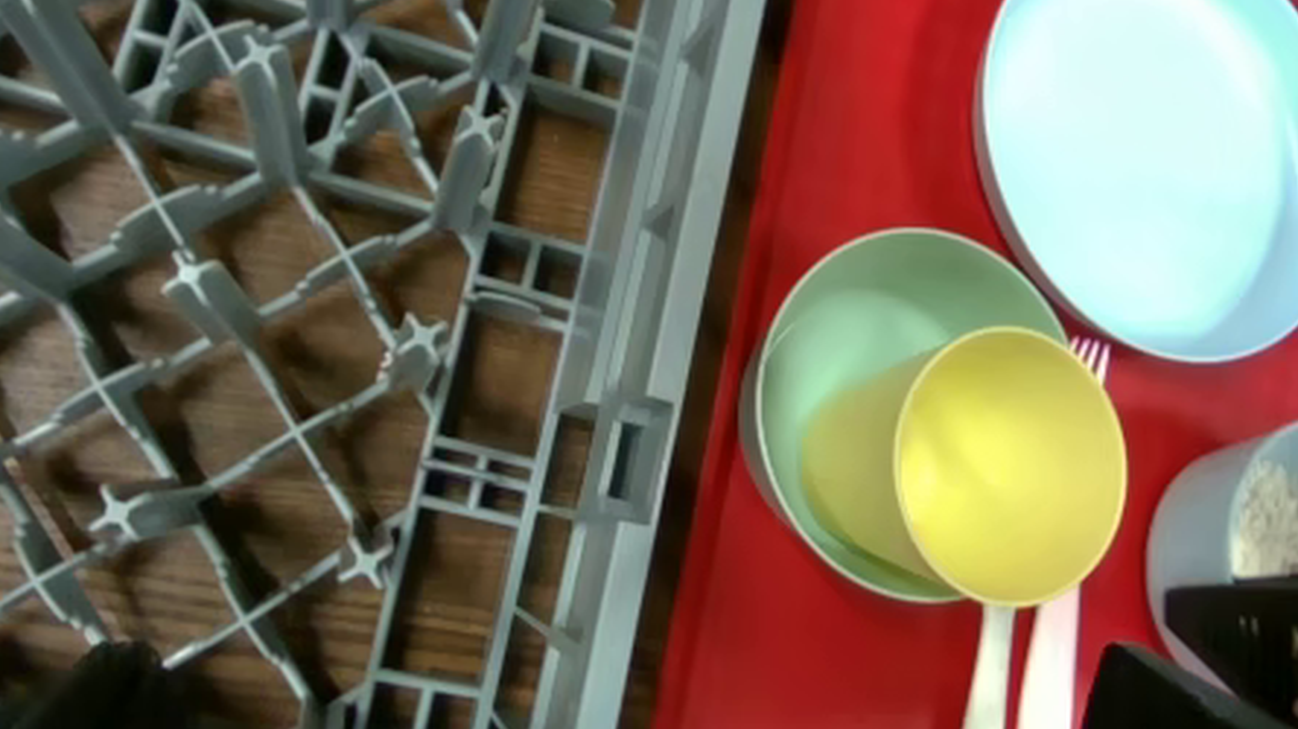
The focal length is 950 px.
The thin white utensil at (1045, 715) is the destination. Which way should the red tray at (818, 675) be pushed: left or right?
Right
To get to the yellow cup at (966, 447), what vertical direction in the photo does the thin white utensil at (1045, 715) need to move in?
Up
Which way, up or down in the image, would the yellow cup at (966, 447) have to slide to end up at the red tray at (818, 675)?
Down
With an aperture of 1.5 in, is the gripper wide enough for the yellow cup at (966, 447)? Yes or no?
No
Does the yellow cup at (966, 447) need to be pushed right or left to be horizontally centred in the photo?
Left
